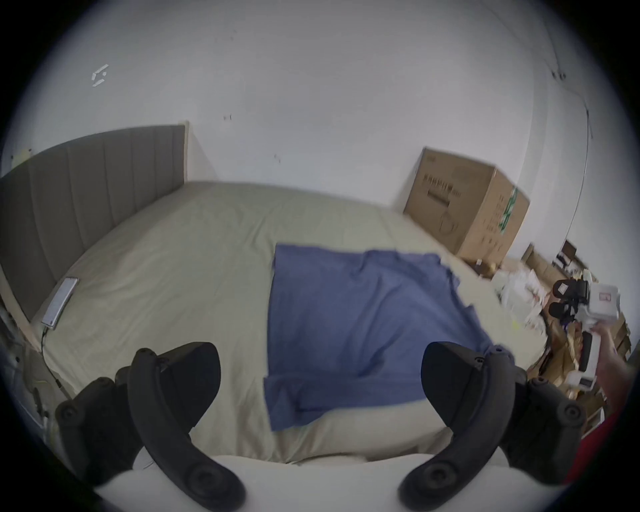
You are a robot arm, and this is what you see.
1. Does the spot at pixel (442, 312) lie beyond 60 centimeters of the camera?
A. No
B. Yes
A.
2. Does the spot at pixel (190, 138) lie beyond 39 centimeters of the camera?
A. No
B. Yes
B.
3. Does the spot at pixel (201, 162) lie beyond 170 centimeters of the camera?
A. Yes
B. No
B.
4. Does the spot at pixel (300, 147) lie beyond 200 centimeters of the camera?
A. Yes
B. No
B.
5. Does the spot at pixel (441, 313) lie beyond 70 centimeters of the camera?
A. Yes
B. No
B.
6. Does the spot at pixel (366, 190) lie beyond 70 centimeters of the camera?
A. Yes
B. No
A.
